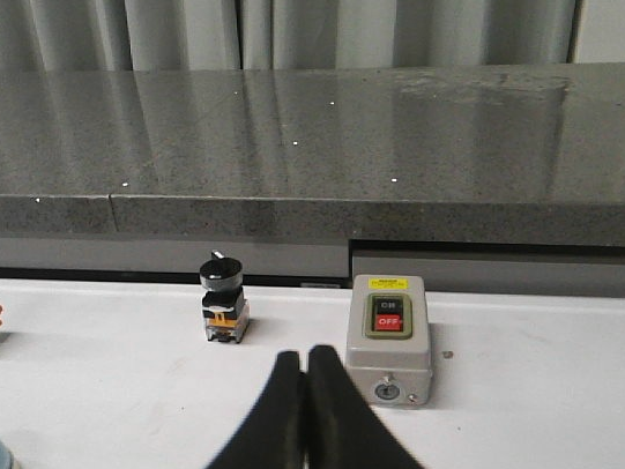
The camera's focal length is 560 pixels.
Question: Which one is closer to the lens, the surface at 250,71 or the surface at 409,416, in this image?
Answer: the surface at 409,416

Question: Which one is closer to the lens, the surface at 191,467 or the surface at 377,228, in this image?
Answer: the surface at 191,467

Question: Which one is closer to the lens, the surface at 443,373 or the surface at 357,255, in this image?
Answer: the surface at 443,373

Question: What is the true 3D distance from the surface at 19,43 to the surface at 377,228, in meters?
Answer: about 0.956 m

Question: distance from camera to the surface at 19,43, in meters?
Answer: about 1.115 m

